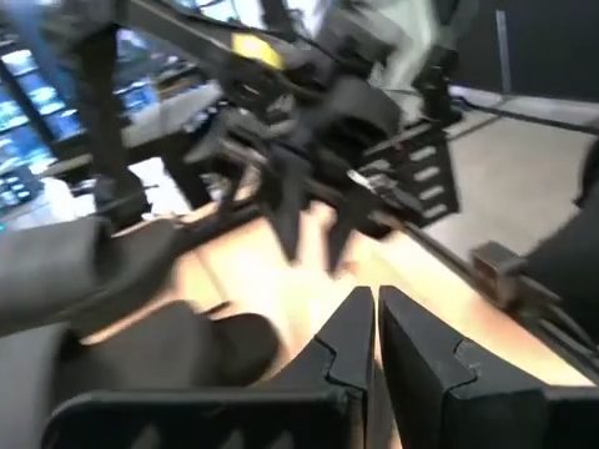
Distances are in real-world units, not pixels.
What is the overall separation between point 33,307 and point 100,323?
0.138 feet

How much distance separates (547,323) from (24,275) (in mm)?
399

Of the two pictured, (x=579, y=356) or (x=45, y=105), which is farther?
(x=45, y=105)

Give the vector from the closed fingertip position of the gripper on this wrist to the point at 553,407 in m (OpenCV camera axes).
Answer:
(0.002, -0.004, -0.075)

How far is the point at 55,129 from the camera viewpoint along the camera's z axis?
1.141 meters

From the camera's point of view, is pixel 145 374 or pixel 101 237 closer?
pixel 145 374

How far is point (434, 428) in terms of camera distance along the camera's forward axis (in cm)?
6.0

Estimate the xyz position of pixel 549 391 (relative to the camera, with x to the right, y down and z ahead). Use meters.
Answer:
(0.022, 0.015, 0.033)

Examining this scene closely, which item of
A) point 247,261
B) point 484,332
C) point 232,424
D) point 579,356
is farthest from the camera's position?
point 247,261

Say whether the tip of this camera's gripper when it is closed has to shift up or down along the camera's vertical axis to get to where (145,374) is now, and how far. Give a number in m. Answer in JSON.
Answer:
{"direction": "down", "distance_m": 0.050}

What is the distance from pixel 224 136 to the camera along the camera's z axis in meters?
0.304

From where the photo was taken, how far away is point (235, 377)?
0.394 meters

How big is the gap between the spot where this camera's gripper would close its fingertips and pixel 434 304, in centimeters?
31.8

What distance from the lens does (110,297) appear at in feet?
0.933

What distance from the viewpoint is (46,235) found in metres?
0.329

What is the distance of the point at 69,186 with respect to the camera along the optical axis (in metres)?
1.196

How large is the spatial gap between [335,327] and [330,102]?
0.887 feet

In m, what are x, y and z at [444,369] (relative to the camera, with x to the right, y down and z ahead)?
(0.022, 0.022, 0.060)

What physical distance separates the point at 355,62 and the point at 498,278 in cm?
21.9

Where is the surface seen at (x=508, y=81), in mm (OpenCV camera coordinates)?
(1703, -1166, 3154)

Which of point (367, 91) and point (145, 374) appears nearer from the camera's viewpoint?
point (145, 374)

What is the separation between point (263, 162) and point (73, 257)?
153 mm

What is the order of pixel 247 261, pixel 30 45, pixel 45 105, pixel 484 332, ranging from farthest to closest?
pixel 45 105 > pixel 30 45 > pixel 247 261 > pixel 484 332

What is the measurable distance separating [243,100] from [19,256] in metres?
0.219

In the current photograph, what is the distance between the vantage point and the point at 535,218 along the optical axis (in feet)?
6.073

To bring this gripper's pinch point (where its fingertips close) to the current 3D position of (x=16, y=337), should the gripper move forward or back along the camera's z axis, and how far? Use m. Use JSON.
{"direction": "forward", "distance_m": 0.088}

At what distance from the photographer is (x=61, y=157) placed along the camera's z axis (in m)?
1.166
